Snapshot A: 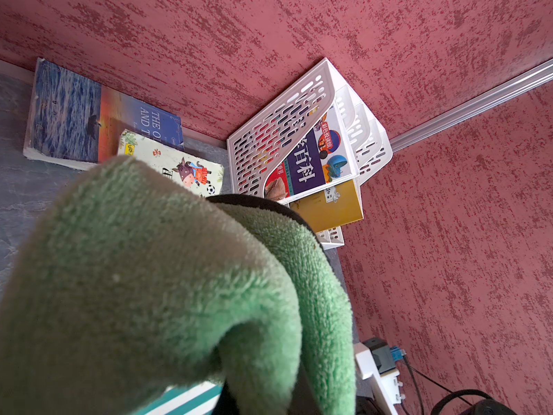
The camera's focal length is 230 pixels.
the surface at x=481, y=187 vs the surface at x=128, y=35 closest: surface at x=128, y=35
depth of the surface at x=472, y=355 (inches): 25.6
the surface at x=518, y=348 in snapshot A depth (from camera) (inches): 23.7
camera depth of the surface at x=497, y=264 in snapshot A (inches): 25.0
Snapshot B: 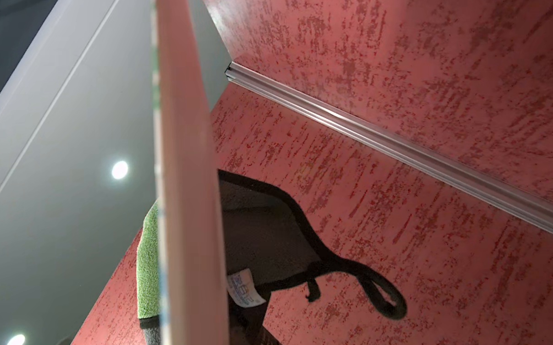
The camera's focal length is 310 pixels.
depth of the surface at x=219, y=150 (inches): 30.1
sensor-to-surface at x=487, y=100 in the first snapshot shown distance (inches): 25.6
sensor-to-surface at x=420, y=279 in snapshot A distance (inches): 29.0
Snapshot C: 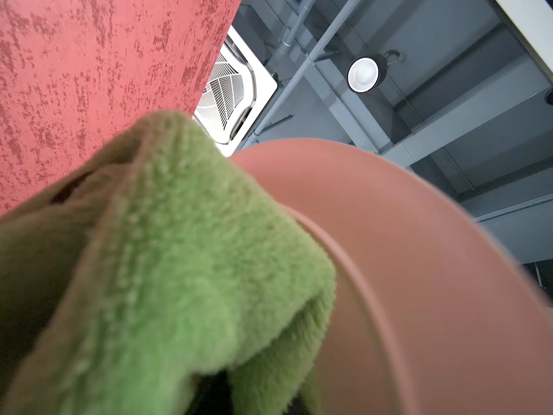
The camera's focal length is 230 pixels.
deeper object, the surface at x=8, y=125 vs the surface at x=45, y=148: surface at x=45, y=148
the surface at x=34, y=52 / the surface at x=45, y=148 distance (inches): 5.9
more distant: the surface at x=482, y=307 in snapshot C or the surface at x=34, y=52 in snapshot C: surface at x=34, y=52 in snapshot C
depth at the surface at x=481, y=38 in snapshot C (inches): 66.2
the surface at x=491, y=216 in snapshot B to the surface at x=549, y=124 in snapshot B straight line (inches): 9.6
